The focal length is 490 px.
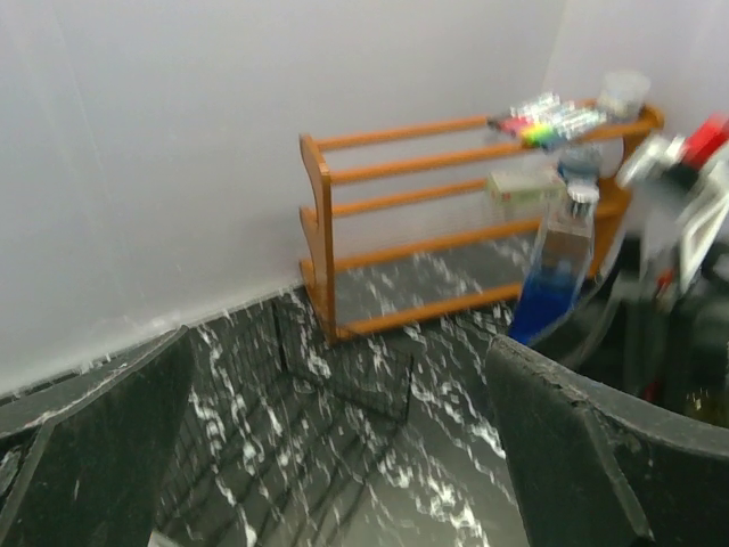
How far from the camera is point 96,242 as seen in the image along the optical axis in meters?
0.660

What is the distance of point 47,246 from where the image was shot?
62.9cm

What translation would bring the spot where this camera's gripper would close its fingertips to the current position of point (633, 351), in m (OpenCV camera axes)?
(0.133, 0.017, 0.083)

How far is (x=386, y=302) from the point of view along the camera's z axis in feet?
2.749

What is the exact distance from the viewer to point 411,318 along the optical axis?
0.791 meters

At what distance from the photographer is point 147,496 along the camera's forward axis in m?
0.113

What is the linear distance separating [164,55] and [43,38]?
0.126 m

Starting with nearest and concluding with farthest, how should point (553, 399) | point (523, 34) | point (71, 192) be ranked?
1. point (553, 399)
2. point (71, 192)
3. point (523, 34)

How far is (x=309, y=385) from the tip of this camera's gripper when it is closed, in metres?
0.579

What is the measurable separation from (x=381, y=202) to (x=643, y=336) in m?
0.577

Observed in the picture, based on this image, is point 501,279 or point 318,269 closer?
point 318,269

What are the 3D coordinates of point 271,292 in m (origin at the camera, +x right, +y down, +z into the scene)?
(-0.162, 0.033, 0.850)

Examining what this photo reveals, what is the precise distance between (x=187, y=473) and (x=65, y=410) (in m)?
0.592

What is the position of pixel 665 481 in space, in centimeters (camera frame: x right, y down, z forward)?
(4.0, 2.8, 6.6)

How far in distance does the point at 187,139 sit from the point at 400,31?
349mm

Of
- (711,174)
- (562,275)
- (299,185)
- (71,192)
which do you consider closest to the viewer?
(711,174)

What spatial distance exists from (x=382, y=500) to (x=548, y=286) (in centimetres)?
32.1

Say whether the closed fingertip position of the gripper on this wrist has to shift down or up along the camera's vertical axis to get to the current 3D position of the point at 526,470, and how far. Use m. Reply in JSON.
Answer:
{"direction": "down", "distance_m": 0.027}

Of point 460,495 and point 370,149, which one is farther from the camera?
point 370,149

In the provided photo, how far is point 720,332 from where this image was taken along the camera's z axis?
239 millimetres

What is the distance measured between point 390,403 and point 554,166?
0.459 m

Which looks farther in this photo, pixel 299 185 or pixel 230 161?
pixel 299 185

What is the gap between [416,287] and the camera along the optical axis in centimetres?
86.6

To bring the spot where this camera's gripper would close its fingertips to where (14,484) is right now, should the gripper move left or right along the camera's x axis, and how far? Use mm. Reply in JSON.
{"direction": "left", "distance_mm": 41}

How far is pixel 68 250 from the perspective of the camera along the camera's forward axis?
0.647m

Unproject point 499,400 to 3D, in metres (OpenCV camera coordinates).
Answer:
(0.037, 0.035, 0.136)

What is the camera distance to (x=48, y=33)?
508 millimetres
